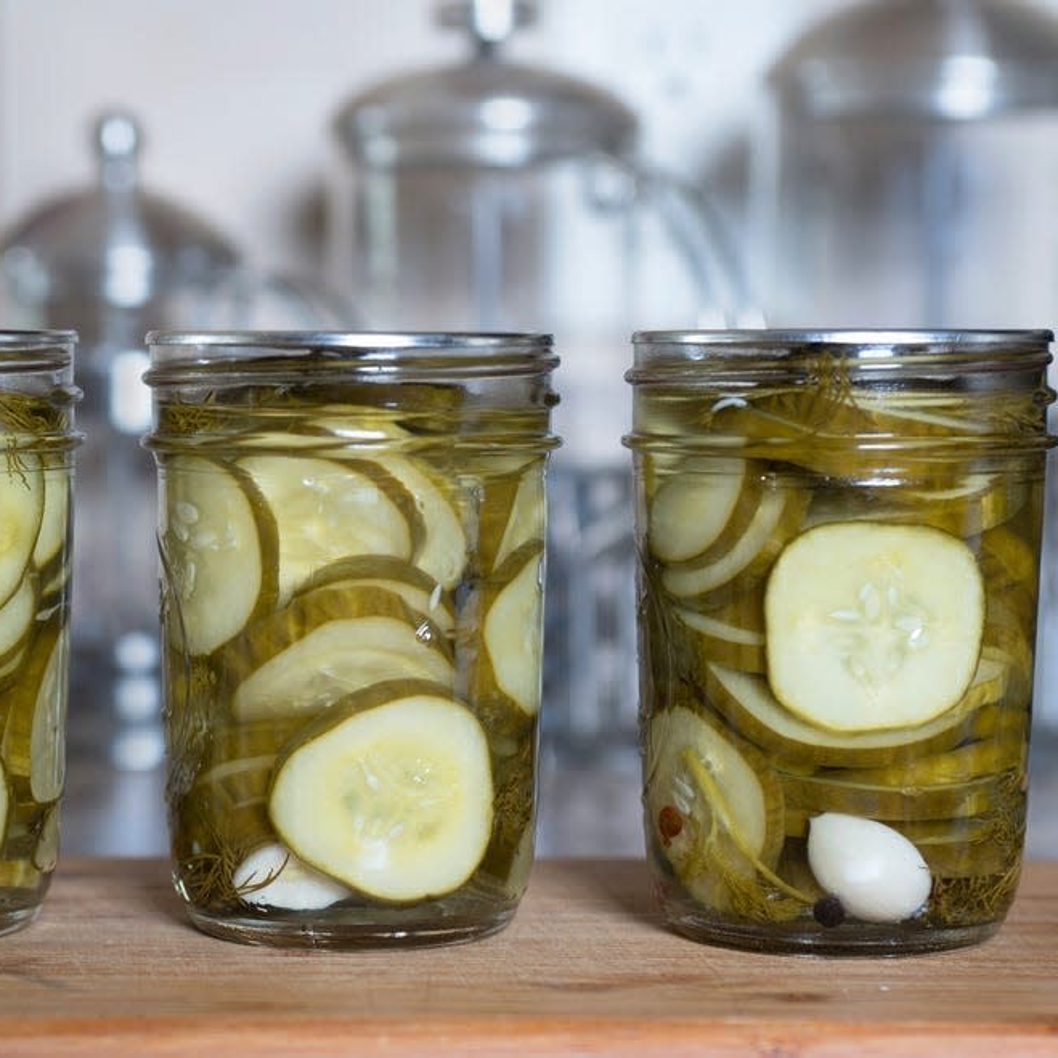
<question>depth of the sliced cucumber at column 846, row 747
(in cm)</question>
<answer>62.4</answer>
<question>Checking: how far is point column 529, row 476 from my camera right now? (in cm)</question>
<answer>64.0</answer>
<question>Please give distance of the sliced cucumber at column 846, row 747 from point column 529, row 476. (in cm)</question>
<answer>8.1</answer>
<question>Work out how far point column 411, row 537 is from the camera's viewpoint. (in cm)</question>
<answer>62.1</answer>
<question>Could you estimate how far point column 970, row 588 is from the camera? (in cm)</question>
<answer>62.7</answer>
<question>Along the viewing direction, how far away is point column 480, row 406? (in cm)</question>
<answer>63.1</answer>
<question>How far off is point column 480, row 406 from point column 970, row 588? (in cm)</question>
<answer>10.1</answer>
